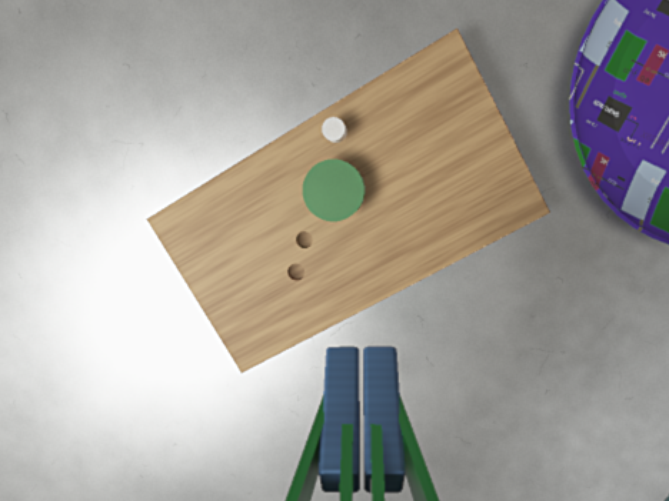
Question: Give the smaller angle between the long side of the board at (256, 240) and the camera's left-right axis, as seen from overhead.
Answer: approximately 30°

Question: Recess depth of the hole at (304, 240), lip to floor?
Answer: approximately 0.6 cm

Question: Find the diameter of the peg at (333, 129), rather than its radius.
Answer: approximately 1.1 cm

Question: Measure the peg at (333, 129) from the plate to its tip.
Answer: approximately 1.2 cm

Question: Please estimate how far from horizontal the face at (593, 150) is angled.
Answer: approximately 22°

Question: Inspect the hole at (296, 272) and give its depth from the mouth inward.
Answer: approximately 0.5 cm

